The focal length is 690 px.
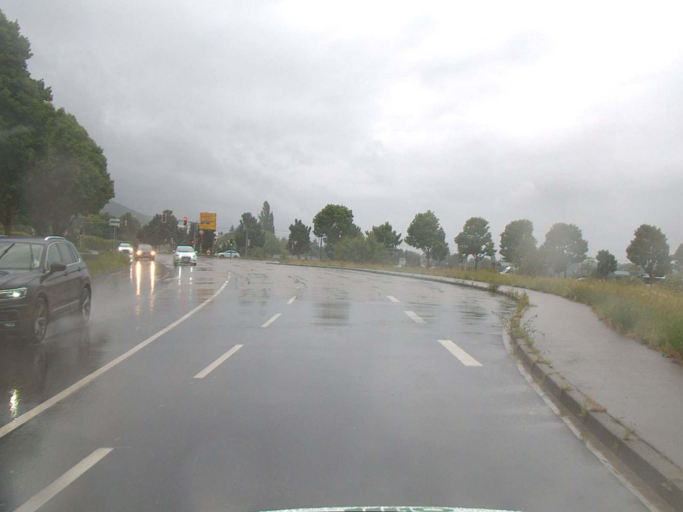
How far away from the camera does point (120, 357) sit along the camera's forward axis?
9.72m

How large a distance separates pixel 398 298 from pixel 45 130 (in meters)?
22.4

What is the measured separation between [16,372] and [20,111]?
83.6 ft

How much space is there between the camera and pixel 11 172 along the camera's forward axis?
3632cm

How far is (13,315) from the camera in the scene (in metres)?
11.0

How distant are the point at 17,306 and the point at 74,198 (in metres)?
48.9

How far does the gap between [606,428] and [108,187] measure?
2468 inches

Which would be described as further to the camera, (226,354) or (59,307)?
(59,307)

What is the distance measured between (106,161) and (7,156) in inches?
1186

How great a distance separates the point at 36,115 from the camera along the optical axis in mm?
33700

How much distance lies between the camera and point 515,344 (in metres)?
11.5

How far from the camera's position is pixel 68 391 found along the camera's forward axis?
24.1 feet

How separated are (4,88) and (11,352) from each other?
1011 inches

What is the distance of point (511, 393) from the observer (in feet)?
25.1

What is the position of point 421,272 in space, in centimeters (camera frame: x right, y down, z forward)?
(632, 127, 5460)

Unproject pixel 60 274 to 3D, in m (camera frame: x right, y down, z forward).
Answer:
(-4.50, 0.27, 11.20)

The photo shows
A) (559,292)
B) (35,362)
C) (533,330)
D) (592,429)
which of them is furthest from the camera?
(559,292)

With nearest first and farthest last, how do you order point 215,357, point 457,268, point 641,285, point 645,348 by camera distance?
1. point 215,357
2. point 645,348
3. point 641,285
4. point 457,268

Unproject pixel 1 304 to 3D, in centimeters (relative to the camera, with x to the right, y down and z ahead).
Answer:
(-527, 72, 1089)

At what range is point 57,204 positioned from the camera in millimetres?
55763

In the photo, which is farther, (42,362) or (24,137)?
(24,137)

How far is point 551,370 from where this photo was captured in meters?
8.37
